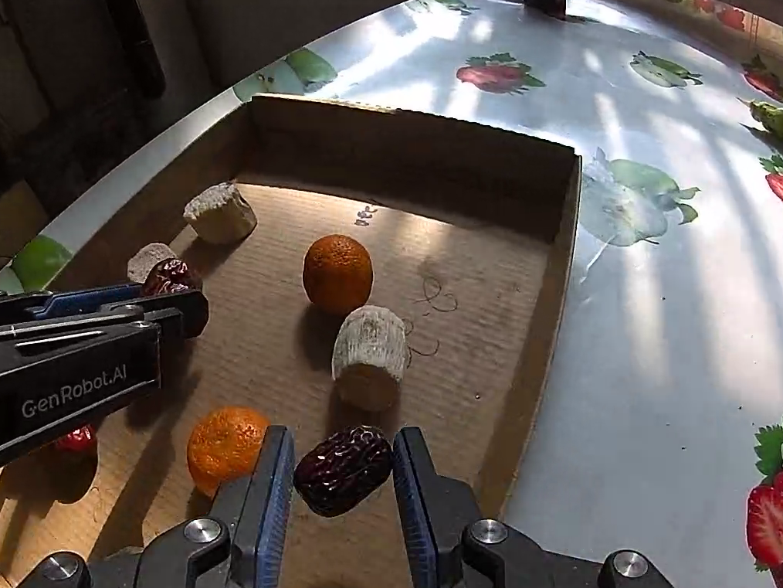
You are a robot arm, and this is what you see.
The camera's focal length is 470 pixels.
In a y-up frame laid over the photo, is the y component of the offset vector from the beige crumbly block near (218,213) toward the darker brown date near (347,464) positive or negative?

negative

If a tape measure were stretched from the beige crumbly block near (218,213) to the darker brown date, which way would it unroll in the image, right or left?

right

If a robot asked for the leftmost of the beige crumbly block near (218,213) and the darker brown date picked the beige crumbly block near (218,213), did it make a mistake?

no

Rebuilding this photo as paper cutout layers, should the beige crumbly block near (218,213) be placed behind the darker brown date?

yes

